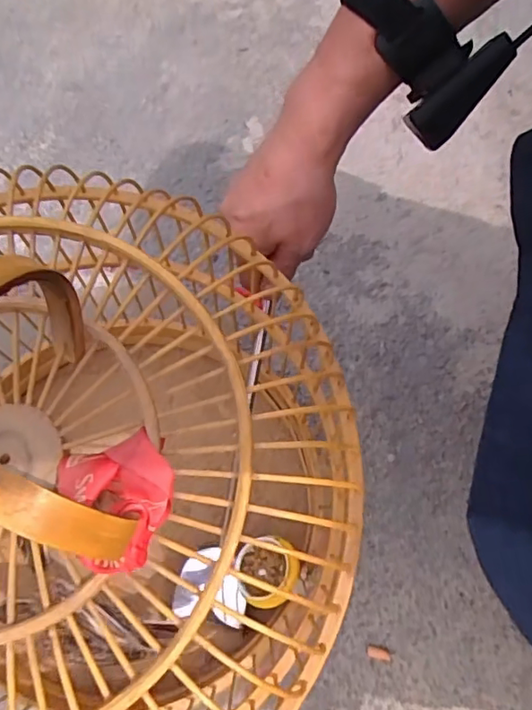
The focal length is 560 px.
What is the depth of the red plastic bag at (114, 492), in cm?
21.9
